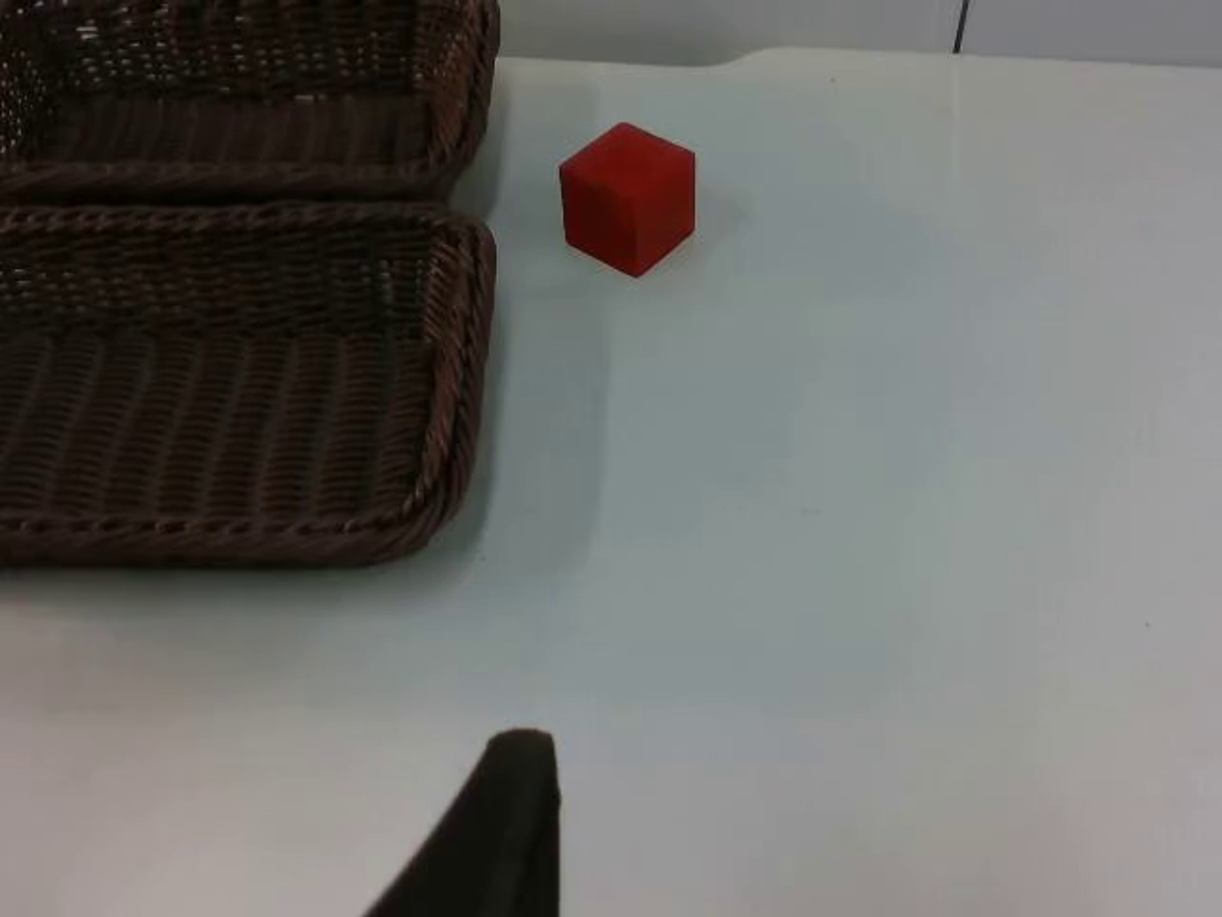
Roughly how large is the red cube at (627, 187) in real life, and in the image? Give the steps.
Real size ≈ 7.4 cm
Endpoints: (627, 125), (627, 272)
Size in the image = 272 - 125 = 147 px
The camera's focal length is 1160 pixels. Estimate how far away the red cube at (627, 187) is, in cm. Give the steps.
Distance from the camera = focal length × real size / size in the image = 1160 × 7.4 / 147 = 58.4 cm
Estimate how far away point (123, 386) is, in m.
0.54
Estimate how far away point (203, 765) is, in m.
0.43
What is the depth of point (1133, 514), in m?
0.49
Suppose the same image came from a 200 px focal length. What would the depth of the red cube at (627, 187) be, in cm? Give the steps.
Distance from the camera = focal length × real size / size in the image = 200 × 7.4 / 147 = 10.1 cm
